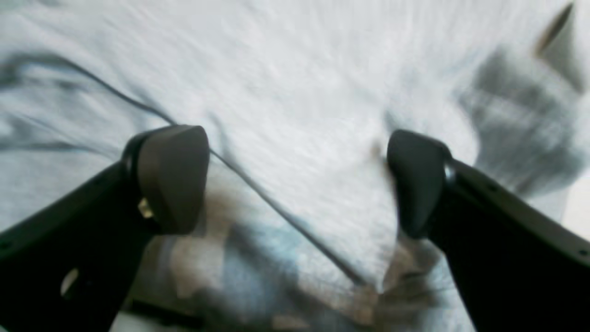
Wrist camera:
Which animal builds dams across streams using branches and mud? The beaver.
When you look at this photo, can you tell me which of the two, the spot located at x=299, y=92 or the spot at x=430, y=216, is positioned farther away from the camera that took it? spot located at x=299, y=92
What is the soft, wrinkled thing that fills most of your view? It is a piece of crumpled fabric.
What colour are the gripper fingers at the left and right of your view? They are black.
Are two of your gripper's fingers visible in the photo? Yes, both are visible.
